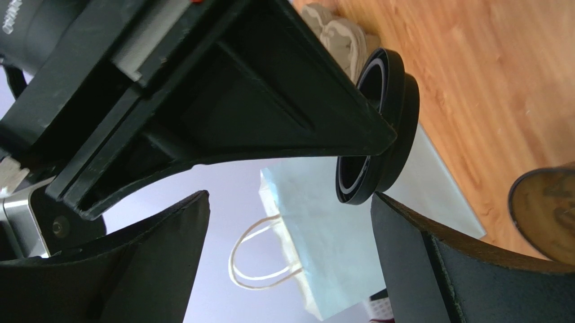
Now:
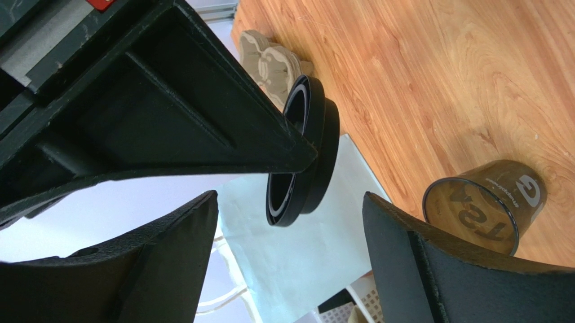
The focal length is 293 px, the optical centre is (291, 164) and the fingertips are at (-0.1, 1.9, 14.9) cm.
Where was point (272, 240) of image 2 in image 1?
[329, 222]
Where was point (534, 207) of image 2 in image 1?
out of view
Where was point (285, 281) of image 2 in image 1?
[341, 265]
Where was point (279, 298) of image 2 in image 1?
[333, 282]
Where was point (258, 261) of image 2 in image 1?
[314, 242]
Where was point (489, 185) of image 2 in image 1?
out of view
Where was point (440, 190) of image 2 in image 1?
[530, 183]
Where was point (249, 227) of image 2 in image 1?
[307, 208]
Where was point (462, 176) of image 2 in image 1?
[562, 168]
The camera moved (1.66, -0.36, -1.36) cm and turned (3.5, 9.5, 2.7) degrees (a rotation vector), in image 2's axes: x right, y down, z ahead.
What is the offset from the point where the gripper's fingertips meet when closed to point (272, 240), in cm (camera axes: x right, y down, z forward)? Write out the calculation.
In image 1: (329, 222)
Lens distortion: small
Without the rotation = (329, 222) rotated by (-3.5, -9.5, -2.7) degrees = (284, 240)
Shift in x = 284 − 272 = 12 px
Pixels from centre = 284 − 291 = -7 px
Depth = (focal length × move right − pixels from centre × move ahead) / shift = (293 × 1.66 − (-7) × (-1.36)) / 12 = (486.38 − 9.52) / 12 = 476.86 / 12 = 39.7 cm
Right of the camera = (x − centre x) × depth / focal length = (272 − 291) × 39.7 / 293 = -2.6 cm
Down from the camera = (y − centre y) × depth / focal length = (240 − 164) × 39.7 / 293 = 10.3 cm
Offset = (right, down, depth) − fingertips = (-2.6, 10.3, 39.7) − (-0.1, 1.9, 14.9) = (-2.5, 8.4, 24.8) cm
Between the fingers? no
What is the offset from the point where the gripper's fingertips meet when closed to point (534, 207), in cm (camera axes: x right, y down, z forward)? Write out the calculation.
In image 1: out of view, so can't triangulate
Depth ≈ 25.7 cm
Right of the camera ≈ 21.6 cm
Down from the camera ≈ 3.8 cm
Offset = (right, down, depth) − fingertips = (21.6, 3.8, 25.7) − (-0.1, 1.9, 14.9) = (21.7, 1.9, 10.8) cm
Between the fingers? no
